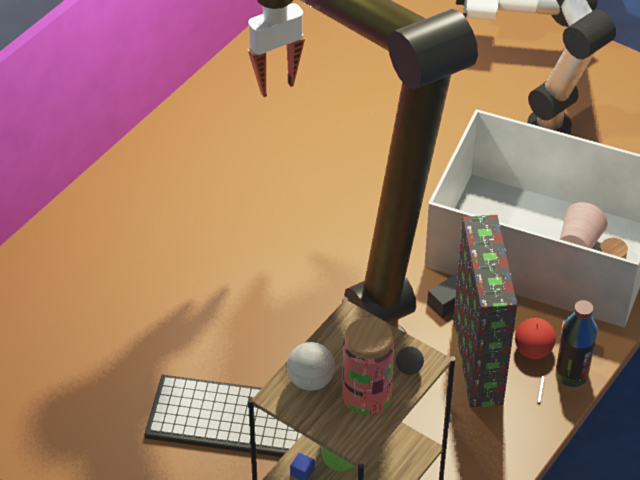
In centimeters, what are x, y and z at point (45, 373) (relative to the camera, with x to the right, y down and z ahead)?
(-47.8, 23.3, 289.8)

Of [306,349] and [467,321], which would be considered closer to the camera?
[306,349]

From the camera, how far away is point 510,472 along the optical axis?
108.61 inches

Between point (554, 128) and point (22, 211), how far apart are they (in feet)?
3.41

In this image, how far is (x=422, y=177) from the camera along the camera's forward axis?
248.4cm

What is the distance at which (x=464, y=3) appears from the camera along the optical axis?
3.34 m

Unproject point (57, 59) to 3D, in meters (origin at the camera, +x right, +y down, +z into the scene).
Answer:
(-0.472, -0.324, 2.989)

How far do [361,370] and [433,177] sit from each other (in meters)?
1.06

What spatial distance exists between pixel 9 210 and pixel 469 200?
86.5 cm

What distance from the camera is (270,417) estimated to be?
9.231ft

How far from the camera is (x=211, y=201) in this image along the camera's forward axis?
3.18m

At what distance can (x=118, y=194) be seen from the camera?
318.8cm

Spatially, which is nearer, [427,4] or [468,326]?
[468,326]

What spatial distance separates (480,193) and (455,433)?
565 millimetres

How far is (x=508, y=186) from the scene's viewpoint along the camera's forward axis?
3198mm

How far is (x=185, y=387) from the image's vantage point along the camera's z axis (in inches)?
112.45

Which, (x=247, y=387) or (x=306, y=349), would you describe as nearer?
(x=306, y=349)
